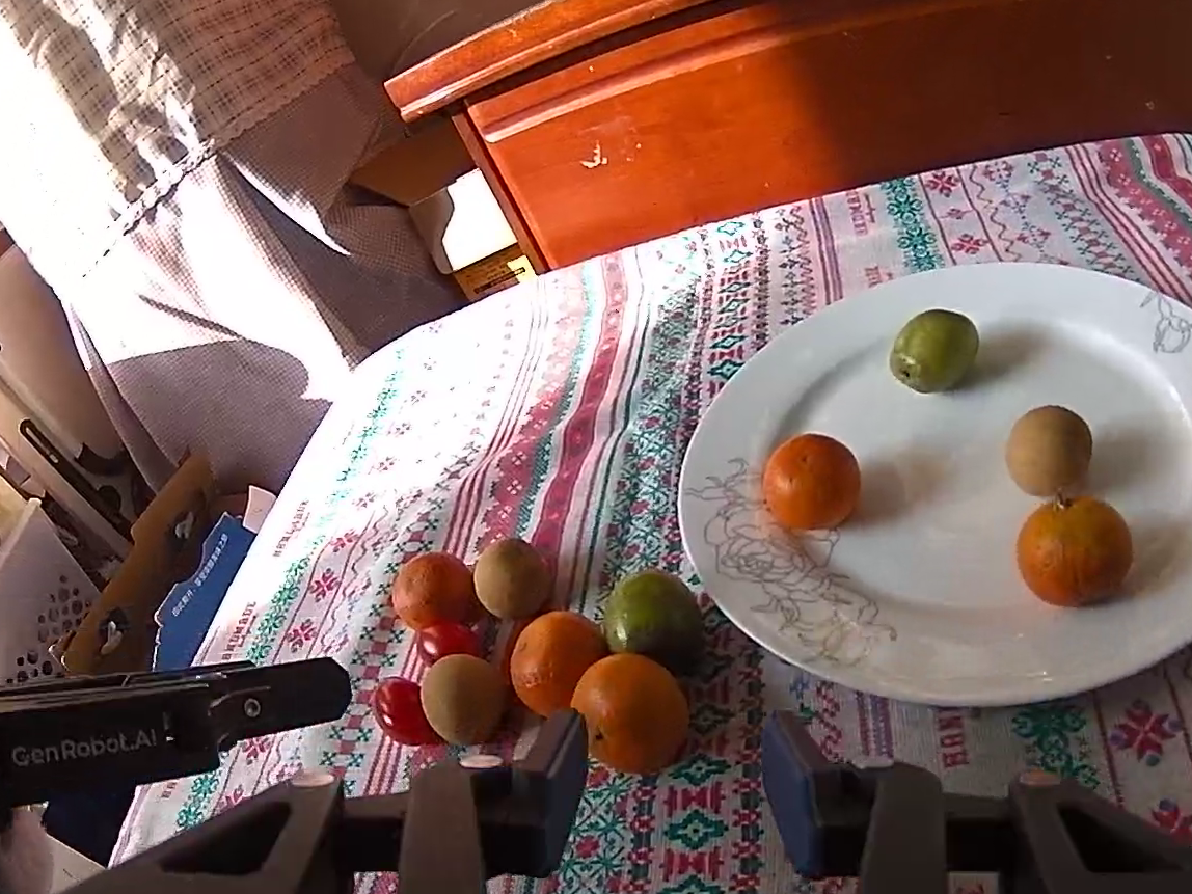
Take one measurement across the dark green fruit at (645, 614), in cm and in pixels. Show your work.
Actual size ≈ 3.0 cm
Edge pixels: (606, 602), (703, 633)
Size in pixels = sqrt((703 - 606)^2 + (633 - 602)^2) = 102 px
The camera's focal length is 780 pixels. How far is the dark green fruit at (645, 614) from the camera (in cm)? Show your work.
Depth = focal length * actual size / size in pixels = 780 * 3.0 / 102 = 22.9 cm
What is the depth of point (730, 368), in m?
0.320
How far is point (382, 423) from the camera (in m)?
0.428
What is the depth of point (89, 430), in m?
0.670
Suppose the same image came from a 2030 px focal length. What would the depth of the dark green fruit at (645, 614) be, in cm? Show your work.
Depth = focal length * actual size / size in pixels = 2030 * 3.0 / 102 = 59.7 cm
